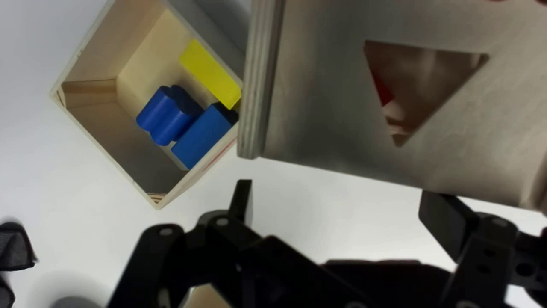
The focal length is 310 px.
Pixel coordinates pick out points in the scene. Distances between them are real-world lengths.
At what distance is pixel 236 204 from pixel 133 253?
4.4 centimetres

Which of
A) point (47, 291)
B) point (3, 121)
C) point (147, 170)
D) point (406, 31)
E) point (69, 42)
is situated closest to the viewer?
point (406, 31)

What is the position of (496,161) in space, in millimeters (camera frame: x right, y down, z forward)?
(87, 3, 124)

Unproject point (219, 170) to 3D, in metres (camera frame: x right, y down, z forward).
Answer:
(-0.058, 0.015, 0.314)

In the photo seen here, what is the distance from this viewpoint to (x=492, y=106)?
0.116 m

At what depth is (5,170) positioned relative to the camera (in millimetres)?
378

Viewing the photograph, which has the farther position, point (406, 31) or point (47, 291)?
point (47, 291)

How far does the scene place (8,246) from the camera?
1.304ft

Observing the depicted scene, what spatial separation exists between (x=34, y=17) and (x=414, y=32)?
1.203 ft

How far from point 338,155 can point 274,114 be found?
3.3cm

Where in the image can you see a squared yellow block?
[210, 72]

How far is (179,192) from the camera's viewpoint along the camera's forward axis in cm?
27.7

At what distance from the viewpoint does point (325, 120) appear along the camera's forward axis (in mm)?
132

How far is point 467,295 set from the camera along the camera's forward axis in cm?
7.3

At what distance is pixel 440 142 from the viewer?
12.7cm

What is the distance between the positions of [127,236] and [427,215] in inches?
13.03

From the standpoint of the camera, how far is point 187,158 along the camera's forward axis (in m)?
0.279

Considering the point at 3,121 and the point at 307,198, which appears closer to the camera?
the point at 307,198
